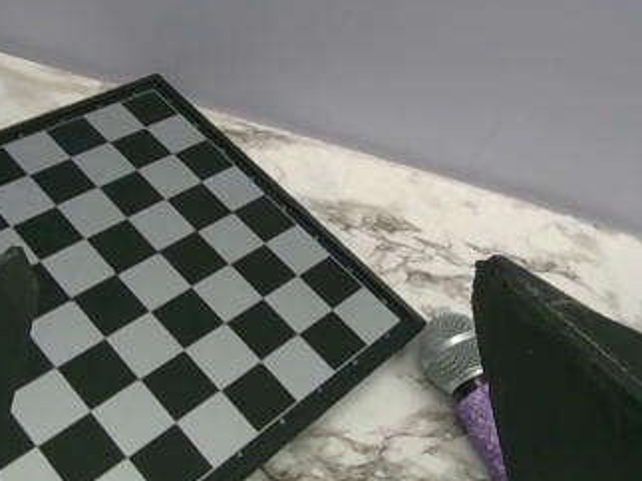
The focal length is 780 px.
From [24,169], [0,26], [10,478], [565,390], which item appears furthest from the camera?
[0,26]

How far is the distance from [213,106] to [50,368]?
0.310m

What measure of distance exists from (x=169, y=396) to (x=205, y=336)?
5.0 centimetres

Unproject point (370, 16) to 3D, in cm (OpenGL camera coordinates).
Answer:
(4.0, 18.1, -61.9)

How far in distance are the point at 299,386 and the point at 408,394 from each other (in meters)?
0.088

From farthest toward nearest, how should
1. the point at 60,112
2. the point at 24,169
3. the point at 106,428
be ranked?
1. the point at 60,112
2. the point at 24,169
3. the point at 106,428

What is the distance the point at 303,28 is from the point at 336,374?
28.5cm

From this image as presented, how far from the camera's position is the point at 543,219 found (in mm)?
722

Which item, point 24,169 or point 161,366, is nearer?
point 161,366

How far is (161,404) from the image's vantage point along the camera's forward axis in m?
0.472

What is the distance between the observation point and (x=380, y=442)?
52.3 cm

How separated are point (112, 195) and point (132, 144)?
2.30 inches

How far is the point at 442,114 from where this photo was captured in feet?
2.227

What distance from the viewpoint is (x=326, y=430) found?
518 millimetres

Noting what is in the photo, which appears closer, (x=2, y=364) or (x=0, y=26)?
(x=2, y=364)

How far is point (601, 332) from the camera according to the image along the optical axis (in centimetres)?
10.5

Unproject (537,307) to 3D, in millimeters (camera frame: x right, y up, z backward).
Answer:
(32, -10, -118)

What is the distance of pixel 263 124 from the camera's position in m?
0.701

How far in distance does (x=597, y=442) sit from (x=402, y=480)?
1.427 ft

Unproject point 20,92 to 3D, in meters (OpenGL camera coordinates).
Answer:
(-0.254, 0.125, -0.638)

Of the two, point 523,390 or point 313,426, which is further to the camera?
point 313,426

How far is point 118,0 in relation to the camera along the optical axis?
62.9 cm

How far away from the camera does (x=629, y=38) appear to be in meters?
0.610
